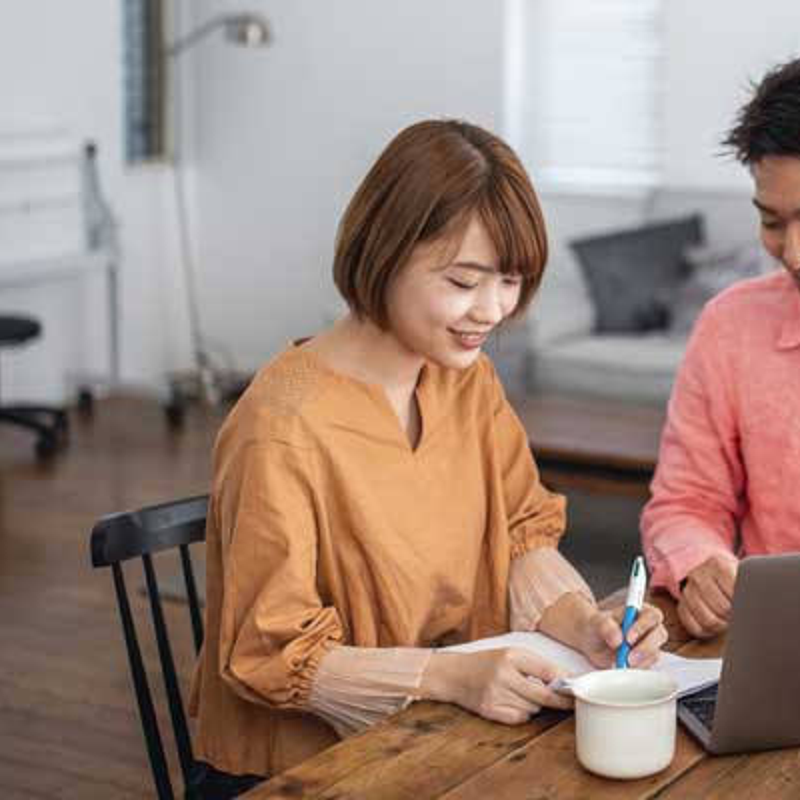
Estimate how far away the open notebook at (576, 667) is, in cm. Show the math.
Opposite edges: (445, 648), (714, 684)
True span ≈ 23.4 cm
Apparent span = √((714 - 445)² + (684 - 648)²) = 271 px
Focal length ≈ 2150 px
Depth = focal length × true span / apparent span = 2150 × 23.4 / 271 = 185.6 cm
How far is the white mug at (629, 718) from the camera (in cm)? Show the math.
Opposite edges: (623, 669), (623, 780)
True span ≈ 8.2 cm
Apparent span = 780 - 669 = 111 px
Depth = focal length × true span / apparent span = 2150 × 8.2 / 111 = 158.8 cm
